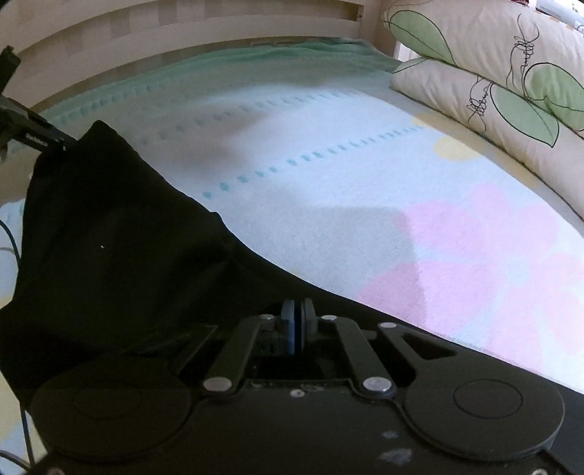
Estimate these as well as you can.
**How far away from the viewer does the point at <411, 33> sit?
Options: 230 mm | 106 mm | 339 mm | 156 mm**
339 mm

**How far back from the lens is the point at <307, 185>?
Options: 245 mm | 129 mm**
245 mm

**am i right that the point at <464, 74> is further from camera than the point at <452, 315>
Options: No | Yes**
Yes

**What's the distance from my viewpoint to the point at <283, 75>?
Options: 1017 mm | 487 mm**
487 mm

**Between the point at <520, 231> and the point at <464, 74>, how far is it?
Options: 527 mm | 934 mm | 298 mm | 168 mm**
298 mm

**Is the separation between the point at <315, 39> and the camera under 290 mm?
Options: No | Yes**
No

